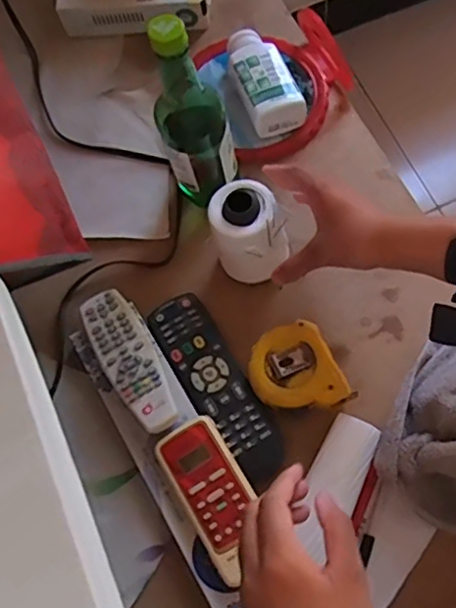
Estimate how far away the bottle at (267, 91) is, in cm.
65.1
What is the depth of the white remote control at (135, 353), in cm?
53.3
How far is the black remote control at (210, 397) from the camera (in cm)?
54.4
